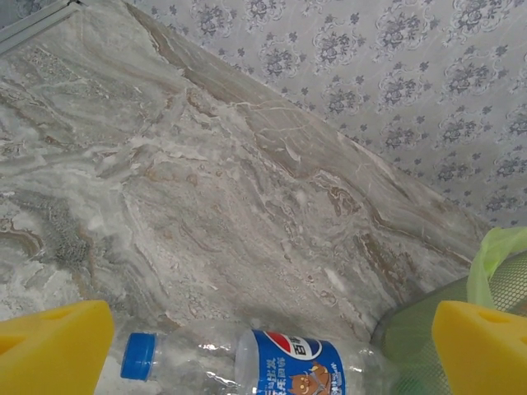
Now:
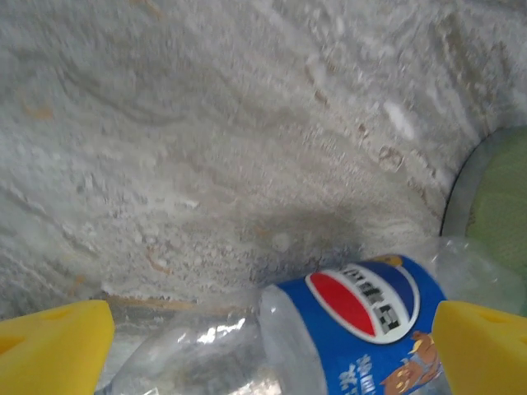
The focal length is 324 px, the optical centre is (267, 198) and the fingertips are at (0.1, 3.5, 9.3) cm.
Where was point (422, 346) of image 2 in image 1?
[318, 370]
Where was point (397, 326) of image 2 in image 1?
[304, 354]
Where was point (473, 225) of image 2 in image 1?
[383, 349]
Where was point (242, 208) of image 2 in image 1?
[238, 298]
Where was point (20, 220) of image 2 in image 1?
[147, 272]
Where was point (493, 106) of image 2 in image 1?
[405, 287]
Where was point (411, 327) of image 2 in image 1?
[312, 358]
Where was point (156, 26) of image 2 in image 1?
[218, 216]
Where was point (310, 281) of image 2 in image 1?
[265, 331]
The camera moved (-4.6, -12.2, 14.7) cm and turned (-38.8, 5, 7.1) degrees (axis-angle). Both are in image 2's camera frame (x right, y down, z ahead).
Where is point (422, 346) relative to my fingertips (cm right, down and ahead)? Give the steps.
In image 1: (318, 370)
Lens distortion: small
With the camera's turn undone = (318, 370) rotated by (38.8, -5, -7.1) degrees = (290, 131)
Disparity in y = 131 − 346 = -215 px
Pixels from centre = 131 − 198 = -67 px
Depth = (focal length × move down − pixels from centre × move ahead) / disparity = (324 × (-12.2) − (-67) × 14.7) / (-215) = (-3952.8 − (-984.9)) / (-215) = -2967.9 / (-215) = 13.8 cm
Right of the camera = (x − centre x) × depth / focal length = (422 − 267) × 13.8 / 324 = 6.6 cm
Down from the camera = (y − centre y) × depth / focal length = (346 − 198) × 13.8 / 324 = 6.3 cm
Offset = (right, down, depth) − fingertips = (6.6, 6.3, 13.8) − (0.1, 3.5, 9.3) = (6.5, 2.8, 4.5) cm
Is that point where the fingertips would close? no
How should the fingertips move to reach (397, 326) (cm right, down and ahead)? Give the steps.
In image 1: (304, 354)
Lens distortion: small
With the camera's turn undone = (304, 354) rotated by (38.8, -5, -7.1) degrees = (277, 119)
Disparity in y = 119 − 326 = -207 px
Pixels from centre = 119 − 198 = -79 px
Depth = (focal length × move down − pixels from centre × move ahead) / disparity = (324 × (-12.2) − (-79) × 14.7) / (-207) = (-3952.8 − (-1161.3)) / (-207) = -2791.5 / (-207) = 13.5 cm
Right of the camera = (x − centre x) × depth / focal length = (397 − 267) × 13.5 / 324 = 5.4 cm
Down from the camera = (y − centre y) × depth / focal length = (326 − 198) × 13.5 / 324 = 5.3 cm
Offset = (right, down, depth) − fingertips = (5.4, 5.3, 13.5) − (0.1, 3.5, 9.3) = (5.3, 1.8, 4.2) cm
Is that point where the fingertips would close? no
